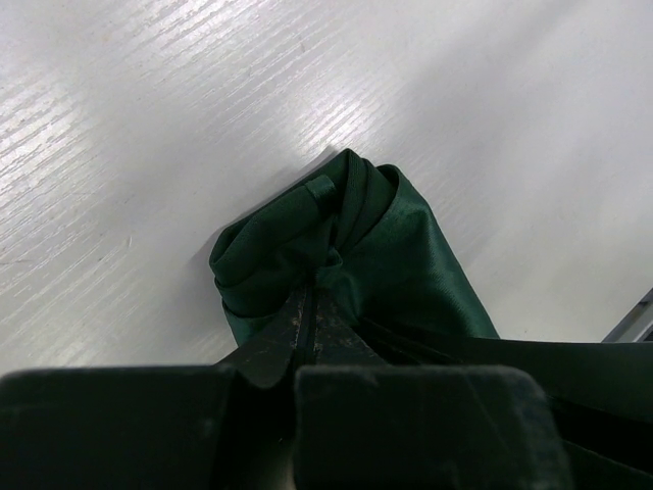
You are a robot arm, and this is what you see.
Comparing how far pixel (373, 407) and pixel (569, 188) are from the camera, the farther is pixel (569, 188).
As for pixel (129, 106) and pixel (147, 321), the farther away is pixel (147, 321).
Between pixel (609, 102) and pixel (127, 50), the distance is 23.0 cm.
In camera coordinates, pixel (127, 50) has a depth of 11.2 cm.
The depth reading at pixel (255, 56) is 12.8 cm.
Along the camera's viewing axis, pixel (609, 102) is 21.1 cm out.
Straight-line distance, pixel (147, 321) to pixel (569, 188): 22.1 cm.
